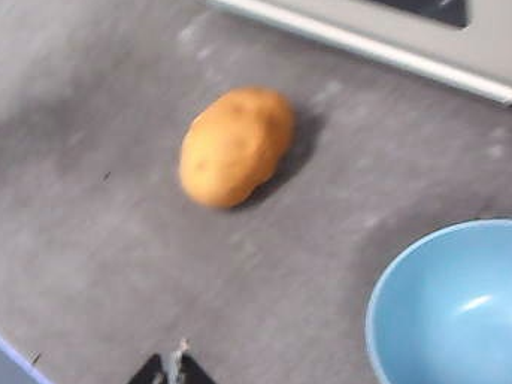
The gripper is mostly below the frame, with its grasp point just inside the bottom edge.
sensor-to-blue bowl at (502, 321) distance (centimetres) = 38
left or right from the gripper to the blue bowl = right
